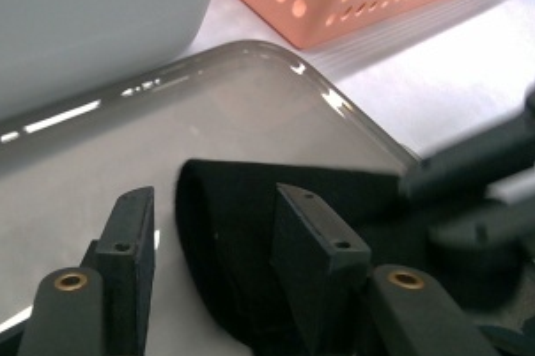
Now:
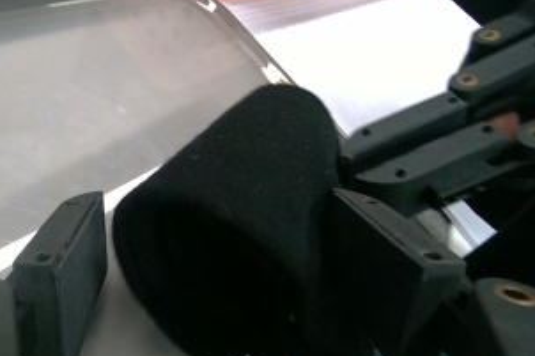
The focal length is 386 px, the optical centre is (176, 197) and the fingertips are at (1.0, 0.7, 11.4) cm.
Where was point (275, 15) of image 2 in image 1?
[354, 56]
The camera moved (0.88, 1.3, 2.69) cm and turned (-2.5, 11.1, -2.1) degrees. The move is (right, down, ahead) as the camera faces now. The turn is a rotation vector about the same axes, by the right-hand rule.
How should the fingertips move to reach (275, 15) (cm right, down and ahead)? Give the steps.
Match in image 1: (354, 56)
Lens distortion: small
With the camera's turn undone = (354, 56) rotated by (2.5, -11.1, 2.1) degrees = (277, 52)
Parallax in y = 52 - 15 = 37 px
Pixels from centre = 52 - 197 = -145 px
Depth = (focal length × move down - pixels from centre × move ahead) / parallax = (386 × 1.3 - (-145) × 2.69) / 37 = (501.8 - (-390.05)) / 37 = 891.85 / 37 = 24.1 cm
Right of the camera = (x - centre x) × depth / focal length = (275 - 176) × 24.1 / 386 = 6.2 cm
Down from the camera = (y - centre y) × depth / focal length = (15 - 197) × 24.1 / 386 = -11.4 cm
From the fingertips = (right, down, depth) - fingertips = (6.2, -11.4, 24.1) - (1.0, 0.7, 11.4) = (5.2, -12.1, 12.7) cm
If I closed now, would that point be between the fingertips? no
